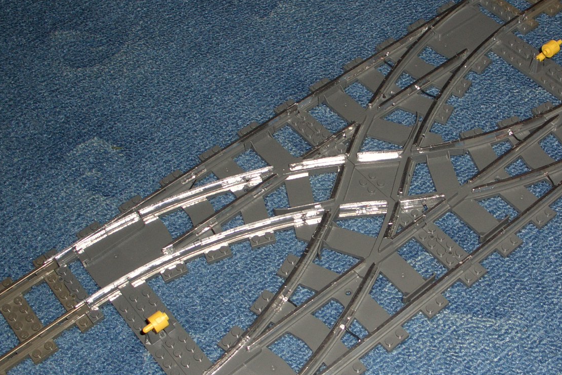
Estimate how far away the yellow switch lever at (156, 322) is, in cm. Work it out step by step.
Edges: (142, 333), (167, 315)
Real size ≈ 1.8 cm
Size in the image = √((167 − 142)² + (333 − 315)²) = 31 px
Focal length ≈ 770 px
Depth = focal length × real size ÷ size in the image = 770 × 1.8 ÷ 31 = 44.7 cm
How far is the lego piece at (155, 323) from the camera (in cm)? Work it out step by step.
Edges: (142, 332), (167, 315)
Real size ≈ 1.8 cm
Size in the image = √((167 − 142)² + (332 − 315)²) = 30 px
Depth = focal length × real size ÷ size in the image = 770 × 1.8 ÷ 30 = 46.2 cm
